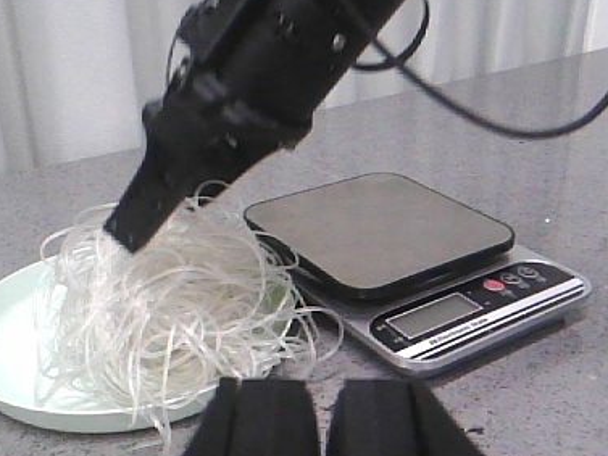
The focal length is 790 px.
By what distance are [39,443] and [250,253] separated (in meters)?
0.138

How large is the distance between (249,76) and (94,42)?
0.443 meters

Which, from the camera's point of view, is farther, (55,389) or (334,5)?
(55,389)

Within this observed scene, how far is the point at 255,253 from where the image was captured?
42.1 centimetres

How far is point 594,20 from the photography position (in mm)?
1122

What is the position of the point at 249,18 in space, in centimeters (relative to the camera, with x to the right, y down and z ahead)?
(-2.2, -8.5, 32.4)

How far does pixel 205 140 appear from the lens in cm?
34.2

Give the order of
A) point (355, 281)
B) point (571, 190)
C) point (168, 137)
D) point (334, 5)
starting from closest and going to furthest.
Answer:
point (334, 5) → point (168, 137) → point (355, 281) → point (571, 190)

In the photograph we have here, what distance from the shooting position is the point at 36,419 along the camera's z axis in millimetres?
376

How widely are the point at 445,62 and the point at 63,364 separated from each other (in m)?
0.711

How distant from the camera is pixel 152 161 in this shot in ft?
1.173

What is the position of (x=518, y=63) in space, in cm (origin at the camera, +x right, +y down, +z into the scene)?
(29.1, -22.3, 107.3)

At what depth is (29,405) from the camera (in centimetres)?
39.5

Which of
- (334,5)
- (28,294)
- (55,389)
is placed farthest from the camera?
(28,294)

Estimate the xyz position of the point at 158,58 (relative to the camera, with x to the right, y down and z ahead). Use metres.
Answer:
(-0.144, -0.168, 0.796)

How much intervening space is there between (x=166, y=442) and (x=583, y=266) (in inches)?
12.16

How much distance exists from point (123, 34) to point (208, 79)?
43.7 cm

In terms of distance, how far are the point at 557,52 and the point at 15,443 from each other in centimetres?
94.2

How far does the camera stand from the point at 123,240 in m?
0.380

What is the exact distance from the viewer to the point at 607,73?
1012mm

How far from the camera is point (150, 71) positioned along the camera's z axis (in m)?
0.792

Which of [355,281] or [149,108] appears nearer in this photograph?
[149,108]

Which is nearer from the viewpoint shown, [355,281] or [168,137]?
[168,137]
